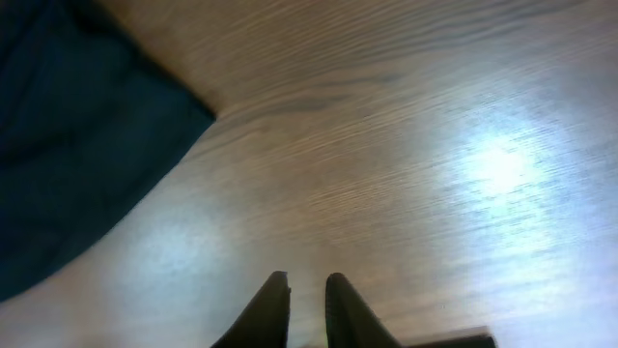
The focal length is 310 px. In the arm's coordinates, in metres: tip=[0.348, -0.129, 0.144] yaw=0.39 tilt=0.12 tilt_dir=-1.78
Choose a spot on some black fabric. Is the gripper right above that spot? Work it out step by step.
Black fabric: pixel (103, 122)
Spot straight below the gripper: (322, 114)
Offset right in the image: about -0.167 m
Offset up in the image: about -0.010 m
Image right, in the arm's axes = (cos(yaw), sin(yaw)) = (cos(0.39), sin(0.39)) = (0.925, 0.380)
Image up, in the arm's axes = (-sin(yaw), cos(yaw)) = (-0.380, 0.925)
Move = offset right * image right + offset up * image up = -0.167 * (0.925, 0.380) + (-0.010) * (-0.380, 0.925) = (-0.151, -0.073) m
New position = tip + move = (0.348, -0.129) + (-0.151, -0.073) = (0.197, -0.202) m
Length of the move = sqrt((-0.151)^2 + (-0.073)^2) = 0.168 m
Lined up (within 0.02 m)? 0.168 >= 0.02, so no
